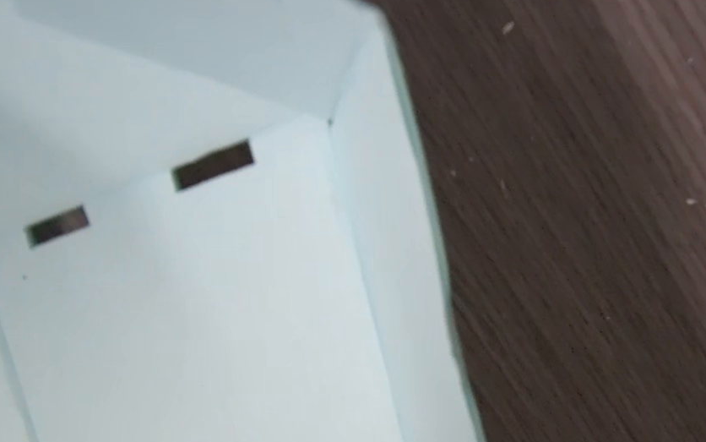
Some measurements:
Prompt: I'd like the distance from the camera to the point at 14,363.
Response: 0.152 m

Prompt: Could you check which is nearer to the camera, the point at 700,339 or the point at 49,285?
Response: the point at 700,339

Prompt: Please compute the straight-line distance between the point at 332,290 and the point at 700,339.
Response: 0.087 m

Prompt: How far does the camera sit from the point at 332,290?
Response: 0.136 m

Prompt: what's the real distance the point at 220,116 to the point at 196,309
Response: 0.041 m

